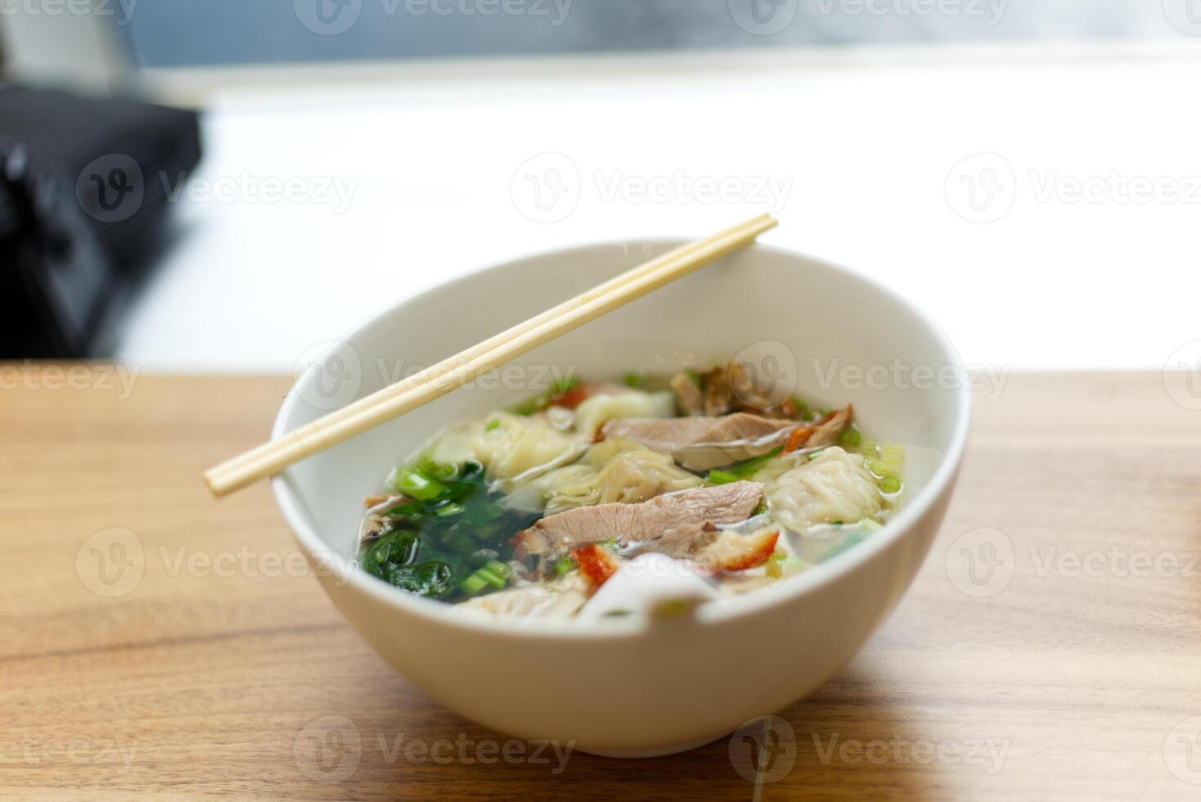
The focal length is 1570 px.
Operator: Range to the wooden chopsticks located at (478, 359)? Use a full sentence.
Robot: The wooden chopsticks located at (478, 359) is at a depth of 45.9 cm.
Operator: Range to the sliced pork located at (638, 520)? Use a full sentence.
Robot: The sliced pork located at (638, 520) is at a depth of 45.8 cm.
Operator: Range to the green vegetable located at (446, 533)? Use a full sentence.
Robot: The green vegetable located at (446, 533) is at a depth of 47.5 cm.
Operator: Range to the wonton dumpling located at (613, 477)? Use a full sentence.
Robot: The wonton dumpling located at (613, 477) is at a depth of 48.0 cm.
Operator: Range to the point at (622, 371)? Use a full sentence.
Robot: The point at (622, 371) is at a depth of 53.5 cm.
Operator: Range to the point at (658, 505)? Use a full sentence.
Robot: The point at (658, 505) is at a depth of 46.2 cm.
